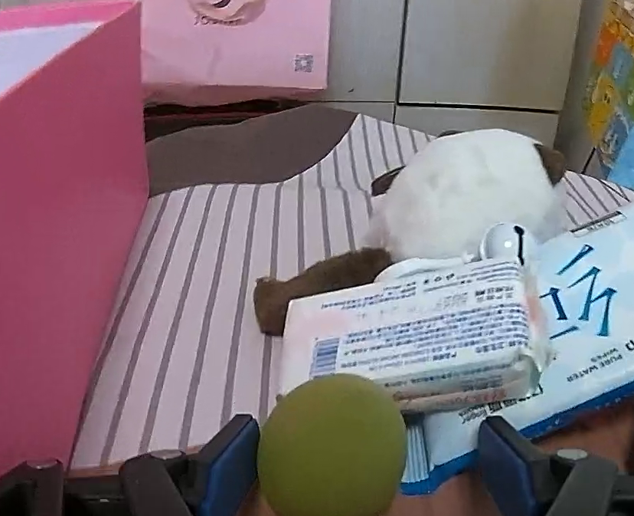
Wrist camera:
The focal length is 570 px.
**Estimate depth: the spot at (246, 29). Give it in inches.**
~30.3 in

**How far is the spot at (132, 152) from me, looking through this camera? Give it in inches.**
~10.4 in

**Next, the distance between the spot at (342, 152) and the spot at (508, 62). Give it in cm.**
~71.1 cm

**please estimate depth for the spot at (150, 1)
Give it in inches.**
~29.7 in

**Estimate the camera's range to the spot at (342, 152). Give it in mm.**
~421 mm

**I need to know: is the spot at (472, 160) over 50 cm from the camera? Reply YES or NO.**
NO

